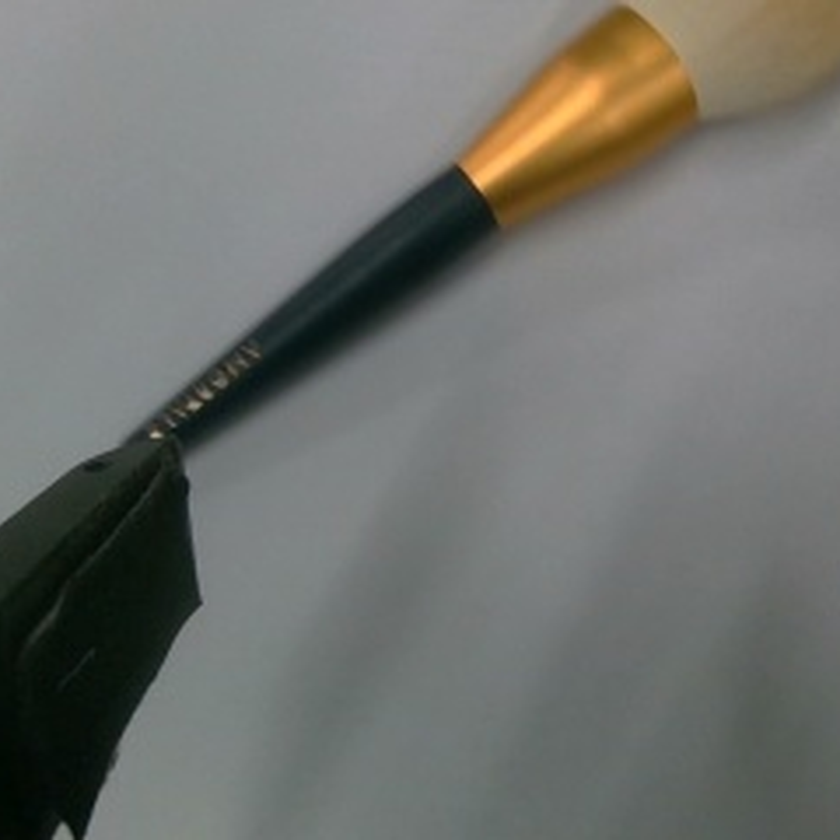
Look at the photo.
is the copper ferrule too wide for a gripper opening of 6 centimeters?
no
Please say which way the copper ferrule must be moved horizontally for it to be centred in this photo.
left
